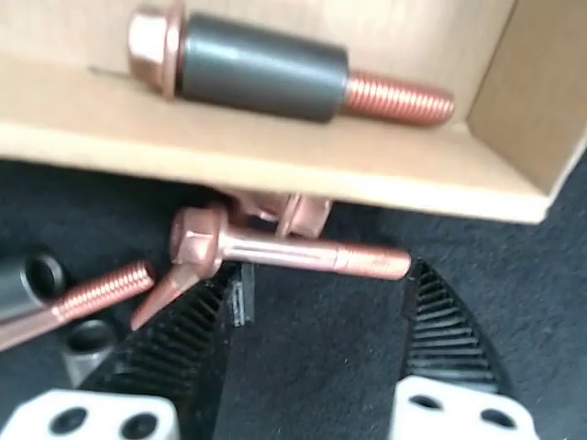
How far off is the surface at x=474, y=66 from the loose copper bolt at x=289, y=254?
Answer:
It comes to 7.4 centimeters.
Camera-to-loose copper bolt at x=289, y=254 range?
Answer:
12.3 centimeters.
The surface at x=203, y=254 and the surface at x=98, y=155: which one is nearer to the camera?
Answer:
The surface at x=98, y=155 sits closer.
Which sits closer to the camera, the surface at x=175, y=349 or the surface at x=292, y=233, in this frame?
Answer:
The surface at x=175, y=349 is in front.
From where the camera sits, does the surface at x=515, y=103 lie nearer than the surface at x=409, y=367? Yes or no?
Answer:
no
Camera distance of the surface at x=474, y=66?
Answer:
11.5 centimeters from the camera.
